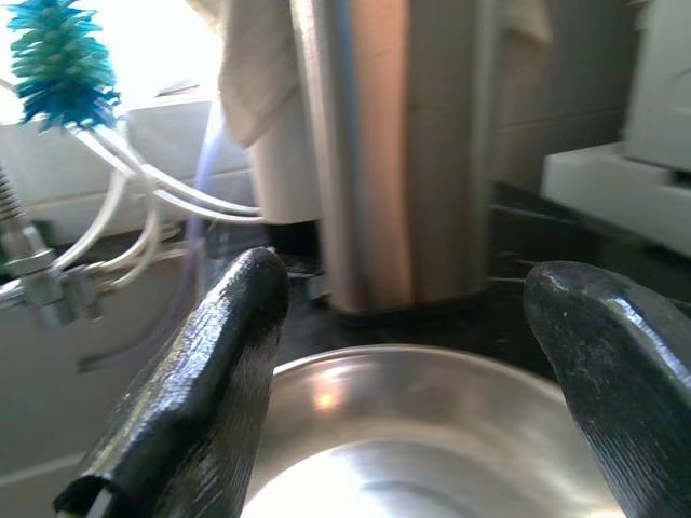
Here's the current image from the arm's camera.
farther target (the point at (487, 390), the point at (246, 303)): The point at (487, 390).
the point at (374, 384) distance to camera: 19 centimeters.
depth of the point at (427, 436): 18 centimeters.
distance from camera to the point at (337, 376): 20 centimeters.
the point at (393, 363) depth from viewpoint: 19 centimeters.
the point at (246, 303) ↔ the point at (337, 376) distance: 13 centimeters.
